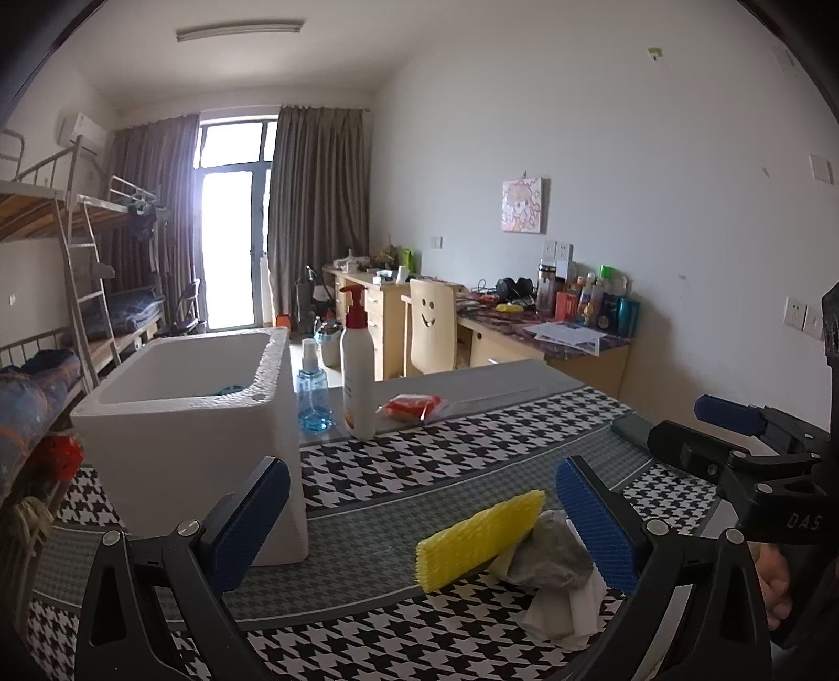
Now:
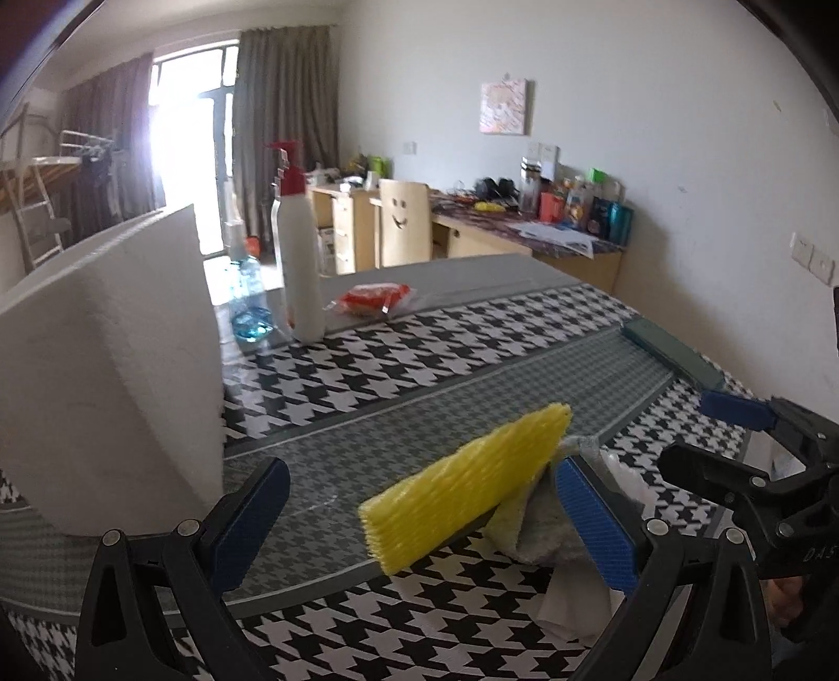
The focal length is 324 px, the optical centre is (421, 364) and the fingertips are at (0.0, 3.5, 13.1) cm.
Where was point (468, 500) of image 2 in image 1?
[479, 546]
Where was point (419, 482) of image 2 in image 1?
[451, 531]
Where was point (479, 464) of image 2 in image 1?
[486, 524]
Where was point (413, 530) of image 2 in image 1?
[445, 561]
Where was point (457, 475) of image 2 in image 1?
[472, 529]
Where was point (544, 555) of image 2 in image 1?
[525, 580]
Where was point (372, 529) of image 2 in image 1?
[423, 556]
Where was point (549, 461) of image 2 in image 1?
[532, 527]
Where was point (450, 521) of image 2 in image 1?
[467, 559]
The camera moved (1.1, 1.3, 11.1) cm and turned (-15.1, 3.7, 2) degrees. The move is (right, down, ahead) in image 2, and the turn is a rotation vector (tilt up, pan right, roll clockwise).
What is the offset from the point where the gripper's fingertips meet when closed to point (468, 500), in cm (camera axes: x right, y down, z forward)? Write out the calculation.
Same point in image 1: (479, 546)
Lens distortion: too large to triangulate
Depth: about 14.2 cm
Right of the camera: about 2.2 cm
Down from the camera: about 6.4 cm
Offset = (right, down, depth) - fingertips = (2.2, 6.4, 14.2) - (0.0, 3.5, 13.1) = (2.2, 2.9, 1.1) cm
Is that point where the fingertips would close? no
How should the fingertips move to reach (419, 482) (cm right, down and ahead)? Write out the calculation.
Same point in image 1: (451, 531)
Lens distortion: too large to triangulate
Depth: about 12.0 cm
Right of the camera: about -0.1 cm
Down from the camera: about 4.6 cm
Offset = (right, down, depth) - fingertips = (-0.1, 4.6, 12.0) - (0.0, 3.5, 13.1) = (-0.1, 1.1, -1.1) cm
Is that point where the fingertips would close? yes
